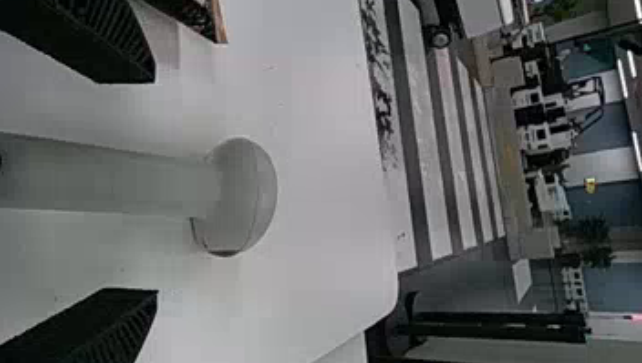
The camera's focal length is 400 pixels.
**Tell me how far into the scene the spot at pixel (177, 77) sits, measured from the camera.**
0.268 m

**Need depth of the spot at pixel (590, 72) from the camera.**
11.710 m

**How far apart are the spot at pixel (548, 170) and the spot at pixel (245, 294) in real space, point to point?**
9.378 m

**Is the spot at pixel (245, 294) at a shallower depth than the spot at pixel (548, 170)?**
Yep

**Give the depth of the spot at pixel (540, 132) relative to the camera.**
8.155 m

**need distance the spot at pixel (177, 77) to the spot at pixel (590, 72)**
14.194 m

